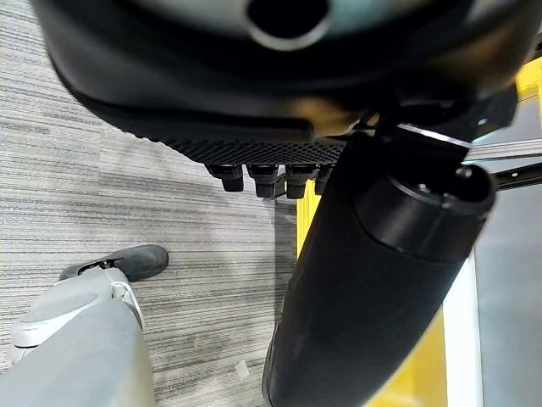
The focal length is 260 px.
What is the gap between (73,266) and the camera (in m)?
0.481

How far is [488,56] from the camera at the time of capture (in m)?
0.045

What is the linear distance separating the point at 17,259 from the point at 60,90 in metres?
0.323

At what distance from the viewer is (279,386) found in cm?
8.6

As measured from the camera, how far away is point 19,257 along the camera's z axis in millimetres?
443

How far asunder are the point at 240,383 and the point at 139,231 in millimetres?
419

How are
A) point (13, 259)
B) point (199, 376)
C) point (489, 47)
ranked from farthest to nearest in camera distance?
point (199, 376) → point (13, 259) → point (489, 47)

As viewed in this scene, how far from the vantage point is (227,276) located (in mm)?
614

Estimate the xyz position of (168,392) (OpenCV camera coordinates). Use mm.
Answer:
(-237, 373, 526)

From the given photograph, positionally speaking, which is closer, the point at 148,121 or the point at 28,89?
the point at 148,121

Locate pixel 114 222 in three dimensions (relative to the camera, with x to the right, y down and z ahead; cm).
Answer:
(-33.8, 2.4, 51.6)

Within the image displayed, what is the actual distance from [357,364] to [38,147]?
2.093 ft

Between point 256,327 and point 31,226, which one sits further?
point 256,327

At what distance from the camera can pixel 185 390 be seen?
0.542 m

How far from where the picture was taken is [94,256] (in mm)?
496

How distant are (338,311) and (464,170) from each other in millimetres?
45

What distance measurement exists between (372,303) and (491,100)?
0.167 feet

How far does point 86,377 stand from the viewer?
0.159m

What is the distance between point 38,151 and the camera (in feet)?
1.544

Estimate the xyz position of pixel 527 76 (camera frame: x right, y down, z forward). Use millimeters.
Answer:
(238, -130, 248)

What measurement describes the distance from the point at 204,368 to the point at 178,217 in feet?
1.111

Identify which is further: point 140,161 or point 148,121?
point 140,161

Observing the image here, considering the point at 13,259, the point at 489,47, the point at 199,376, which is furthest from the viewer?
the point at 199,376
